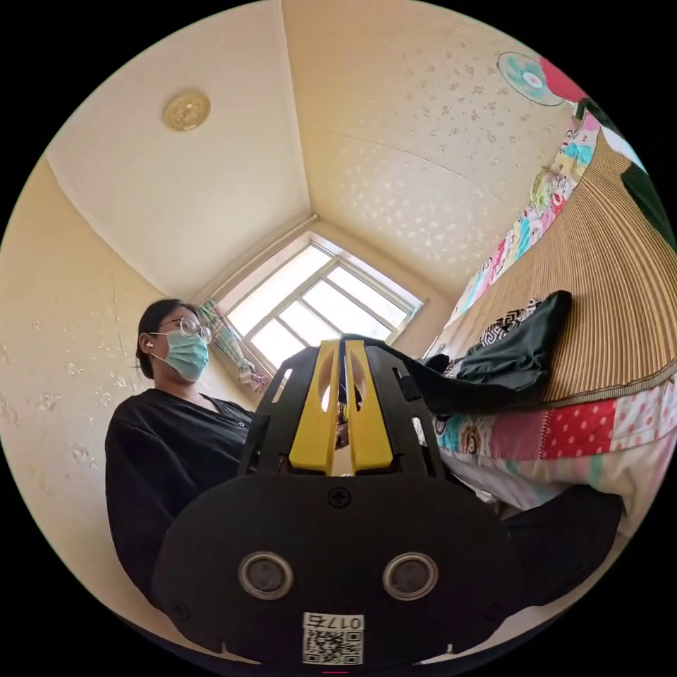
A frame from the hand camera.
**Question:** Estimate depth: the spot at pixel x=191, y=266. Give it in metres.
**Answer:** The depth is 1.99 m.

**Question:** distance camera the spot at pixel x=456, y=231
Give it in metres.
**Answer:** Around 1.50 m.

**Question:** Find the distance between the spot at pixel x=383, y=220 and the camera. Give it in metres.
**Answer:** About 2.01 m from the camera.

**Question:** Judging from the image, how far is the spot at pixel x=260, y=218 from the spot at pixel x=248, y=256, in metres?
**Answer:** About 0.57 m, straight-line.

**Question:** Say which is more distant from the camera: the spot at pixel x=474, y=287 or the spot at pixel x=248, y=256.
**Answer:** The spot at pixel x=248, y=256 is the farther one.

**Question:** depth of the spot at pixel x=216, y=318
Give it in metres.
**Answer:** I'd say 2.17 m.

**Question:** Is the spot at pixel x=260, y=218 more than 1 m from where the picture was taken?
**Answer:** yes

